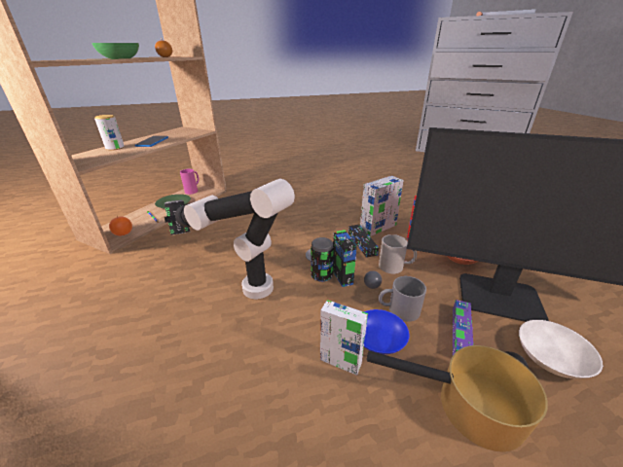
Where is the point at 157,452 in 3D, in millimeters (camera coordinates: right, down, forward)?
(-294, 419, 580)

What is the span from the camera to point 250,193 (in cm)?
74.5

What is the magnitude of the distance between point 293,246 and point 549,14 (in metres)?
1.852

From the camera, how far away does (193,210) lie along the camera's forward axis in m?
0.794

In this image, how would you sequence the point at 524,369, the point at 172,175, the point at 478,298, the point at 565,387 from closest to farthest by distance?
the point at 524,369
the point at 565,387
the point at 478,298
the point at 172,175

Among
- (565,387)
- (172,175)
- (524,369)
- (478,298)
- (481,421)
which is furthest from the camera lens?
(172,175)

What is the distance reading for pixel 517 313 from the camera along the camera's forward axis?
0.862m

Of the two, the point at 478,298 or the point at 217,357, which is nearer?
the point at 217,357

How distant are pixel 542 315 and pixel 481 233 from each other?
0.294m

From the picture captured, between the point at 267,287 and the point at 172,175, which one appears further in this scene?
the point at 172,175

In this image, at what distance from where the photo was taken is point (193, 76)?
4.494ft

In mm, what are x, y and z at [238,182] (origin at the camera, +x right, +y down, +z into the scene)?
(-416, -293, 1745)

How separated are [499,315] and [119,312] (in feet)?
3.598

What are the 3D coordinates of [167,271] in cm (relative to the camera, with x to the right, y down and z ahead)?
(-49.5, 13.3, 105.0)

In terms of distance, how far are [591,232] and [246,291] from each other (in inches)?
36.37

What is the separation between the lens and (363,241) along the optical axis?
44.81 inches

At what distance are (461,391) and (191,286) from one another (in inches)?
31.75

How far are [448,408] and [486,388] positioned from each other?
0.404ft

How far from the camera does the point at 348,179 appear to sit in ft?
5.817

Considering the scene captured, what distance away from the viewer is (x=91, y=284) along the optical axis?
0.996 m

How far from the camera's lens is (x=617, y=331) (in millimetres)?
820

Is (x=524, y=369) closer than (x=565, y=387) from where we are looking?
Yes

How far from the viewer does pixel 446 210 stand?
84.5 cm
